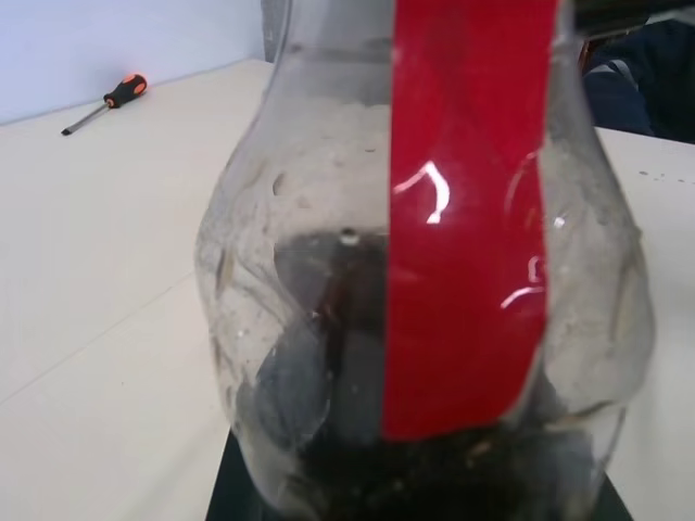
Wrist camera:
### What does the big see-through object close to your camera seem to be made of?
It seems to be made of clear plastic.

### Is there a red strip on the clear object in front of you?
Yes, there is.

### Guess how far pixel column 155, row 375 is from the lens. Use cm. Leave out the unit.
22.4

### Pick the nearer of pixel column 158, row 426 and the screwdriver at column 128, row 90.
pixel column 158, row 426

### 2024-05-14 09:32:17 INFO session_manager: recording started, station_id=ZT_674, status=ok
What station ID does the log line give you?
ZT_674

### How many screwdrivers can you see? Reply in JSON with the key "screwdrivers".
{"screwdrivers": 1}

